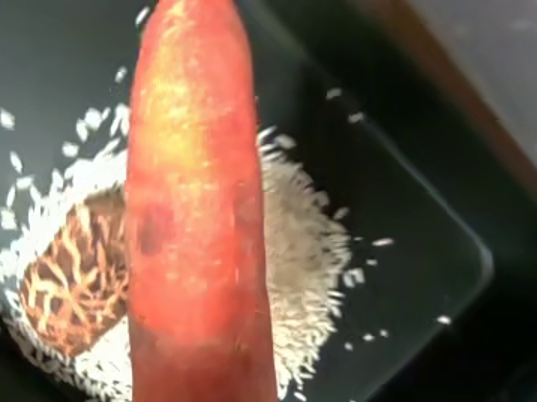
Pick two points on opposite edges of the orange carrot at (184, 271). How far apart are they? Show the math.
Physical size ≈ 2.2 cm
Edges: (129, 274), (265, 267)
Size in pixels = √((265 − 129)² + (274 − 267)²) = 136 px
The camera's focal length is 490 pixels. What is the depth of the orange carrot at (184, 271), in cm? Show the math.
Distance = focal length × physical size / size in pixels = 490 × 2.2 / 136 = 7.9 cm
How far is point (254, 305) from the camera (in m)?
0.078
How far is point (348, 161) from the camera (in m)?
0.194
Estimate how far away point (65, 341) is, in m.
0.181
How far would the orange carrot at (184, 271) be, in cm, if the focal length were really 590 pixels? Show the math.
Distance = focal length × physical size / size in pixels = 590 × 2.2 / 136 = 9.5 cm
